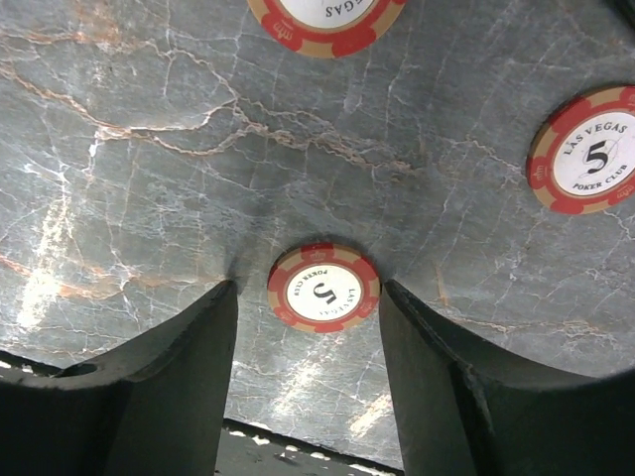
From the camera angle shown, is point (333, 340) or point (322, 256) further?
point (333, 340)

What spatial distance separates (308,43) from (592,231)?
0.368ft

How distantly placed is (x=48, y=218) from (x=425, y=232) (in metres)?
0.120

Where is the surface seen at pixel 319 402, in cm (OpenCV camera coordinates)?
(0.1, 7.4, 19.2)

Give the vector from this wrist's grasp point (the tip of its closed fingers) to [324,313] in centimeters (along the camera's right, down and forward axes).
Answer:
(0.6, 1.0, 0.5)

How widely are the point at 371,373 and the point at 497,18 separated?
5.39 inches

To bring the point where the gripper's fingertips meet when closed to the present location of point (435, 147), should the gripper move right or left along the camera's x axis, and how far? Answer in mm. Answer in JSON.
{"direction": "right", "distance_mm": 37}

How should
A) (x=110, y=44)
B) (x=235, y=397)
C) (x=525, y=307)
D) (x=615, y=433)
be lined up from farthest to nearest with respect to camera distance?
(x=235, y=397) > (x=525, y=307) > (x=110, y=44) > (x=615, y=433)

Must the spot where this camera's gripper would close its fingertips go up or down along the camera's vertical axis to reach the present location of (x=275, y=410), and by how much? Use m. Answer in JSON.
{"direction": "down", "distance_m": 0.061}

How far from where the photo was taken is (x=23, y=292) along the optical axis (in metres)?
0.149

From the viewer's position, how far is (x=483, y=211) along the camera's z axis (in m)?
0.138

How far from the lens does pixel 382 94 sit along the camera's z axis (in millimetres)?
115

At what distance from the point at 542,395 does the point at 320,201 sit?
0.312 ft

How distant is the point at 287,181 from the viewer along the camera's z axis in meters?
0.129

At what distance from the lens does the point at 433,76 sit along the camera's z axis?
11.3 cm

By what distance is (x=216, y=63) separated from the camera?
0.357ft

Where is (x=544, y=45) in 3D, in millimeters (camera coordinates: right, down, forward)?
(58, -49, 110)

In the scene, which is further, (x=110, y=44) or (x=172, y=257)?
(x=172, y=257)

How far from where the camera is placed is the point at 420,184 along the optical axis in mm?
131

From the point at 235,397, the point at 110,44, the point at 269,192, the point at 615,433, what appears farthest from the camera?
the point at 235,397

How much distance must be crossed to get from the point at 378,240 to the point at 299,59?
0.062 meters

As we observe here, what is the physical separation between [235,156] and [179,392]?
0.068 metres

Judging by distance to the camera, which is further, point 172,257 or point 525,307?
point 525,307

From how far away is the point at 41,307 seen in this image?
15.4 cm

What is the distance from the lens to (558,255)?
0.489 feet

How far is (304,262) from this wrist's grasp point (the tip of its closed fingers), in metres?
0.012

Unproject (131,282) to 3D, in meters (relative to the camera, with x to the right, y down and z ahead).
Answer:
(-0.065, 0.015, 0.149)
